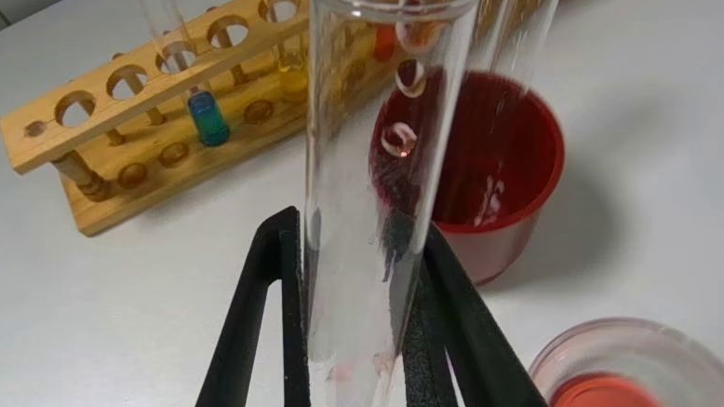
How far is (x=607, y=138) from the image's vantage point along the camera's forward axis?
14.36 inches

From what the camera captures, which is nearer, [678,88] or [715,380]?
[715,380]

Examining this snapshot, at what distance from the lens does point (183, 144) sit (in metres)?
0.376

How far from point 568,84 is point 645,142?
0.186 feet

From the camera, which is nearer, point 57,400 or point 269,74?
point 57,400

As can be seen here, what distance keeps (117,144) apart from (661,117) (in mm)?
328

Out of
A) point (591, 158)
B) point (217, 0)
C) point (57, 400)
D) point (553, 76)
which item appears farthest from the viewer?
point (217, 0)

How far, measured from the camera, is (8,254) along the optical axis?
0.365 metres

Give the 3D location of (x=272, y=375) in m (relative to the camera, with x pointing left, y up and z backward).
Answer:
(0.047, -0.091, -0.308)

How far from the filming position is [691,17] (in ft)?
1.302

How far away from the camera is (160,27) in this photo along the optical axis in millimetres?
282

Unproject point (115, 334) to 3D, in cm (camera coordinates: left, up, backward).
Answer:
(14.4, -7.7, -33.4)

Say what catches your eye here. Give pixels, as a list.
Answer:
- emptied test tube [370,197]

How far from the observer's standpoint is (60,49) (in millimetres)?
442

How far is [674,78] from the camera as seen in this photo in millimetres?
379

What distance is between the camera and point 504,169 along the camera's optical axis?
0.299 metres

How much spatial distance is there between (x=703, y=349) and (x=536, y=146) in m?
0.128

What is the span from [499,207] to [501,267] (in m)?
0.030
